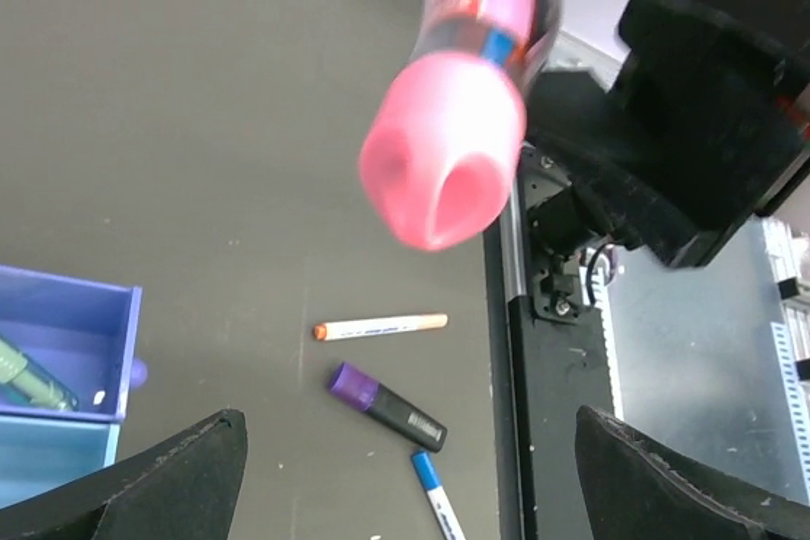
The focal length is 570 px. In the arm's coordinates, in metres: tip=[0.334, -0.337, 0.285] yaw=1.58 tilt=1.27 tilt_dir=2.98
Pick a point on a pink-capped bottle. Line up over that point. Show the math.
Pink-capped bottle: pixel (440, 153)
Going straight down, the gripper lands at: (222, 502)
Gap right in the image ≈ -0.007 m (measured in the arm's xy plane; from this camera angle, the point appears right of the landing spot)
Gap up in the image ≈ 0.060 m
Image right, in the arm's axes = (cos(yaw), sin(yaw)) = (cos(1.58), sin(1.58)) = (-0.009, 1.000)
Image up, in the arm's axes = (-sin(yaw), cos(yaw)) = (-1.000, -0.009)
Move = gap right × image right + gap up × image up = -0.007 × (-0.009, 1.000) + 0.060 × (-1.000, -0.009) = (-0.060, -0.008) m
New position = tip + move = (0.334, -0.337) + (-0.060, -0.008) = (0.274, -0.345) m
Distance to move = √((-0.060)² + (-0.008)²) = 0.061 m
Lined up to begin with (within 0.02 m)? 0.061 ≥ 0.02, so no
